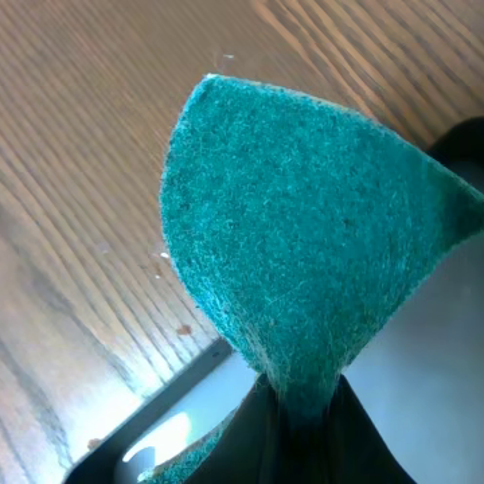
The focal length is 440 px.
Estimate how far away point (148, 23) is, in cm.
25.0
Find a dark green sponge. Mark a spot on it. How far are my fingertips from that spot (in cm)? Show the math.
Where the fingertips would meet: at (297, 397), depth ≈ 9.5 cm
Dark green sponge: at (317, 215), depth ≈ 8.4 cm
Ahead = object depth - fingertip depth = 8.4 - 9.5 = -1.1 cm
Right of the fingertips ≈ 0.4 cm
Down from the fingertips ≈ -3.9 cm
Distance = sqrt(ahead^2 + right^2 + down^2) = sqrt((-1.1)^2 + 0.4^2 + (-3.9)^2) = 4.1 cm
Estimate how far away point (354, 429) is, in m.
0.067
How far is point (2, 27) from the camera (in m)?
0.254
